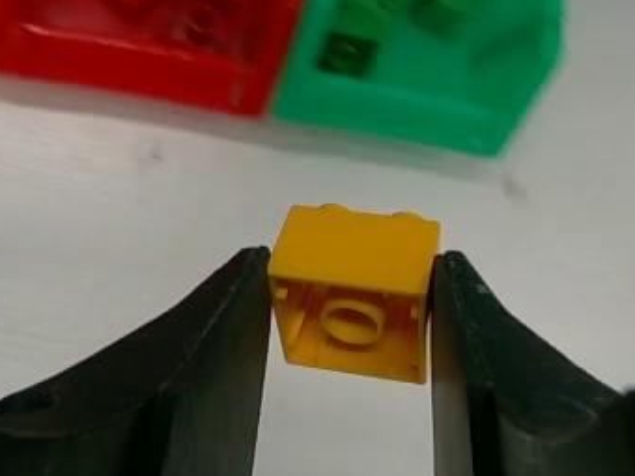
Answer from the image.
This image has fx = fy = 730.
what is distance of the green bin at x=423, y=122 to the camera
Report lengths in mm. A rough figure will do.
Around 346mm

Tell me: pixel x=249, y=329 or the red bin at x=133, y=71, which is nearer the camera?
Pixel x=249, y=329

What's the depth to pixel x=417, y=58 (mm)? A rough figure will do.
Around 387mm

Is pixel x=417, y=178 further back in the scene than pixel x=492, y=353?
Yes

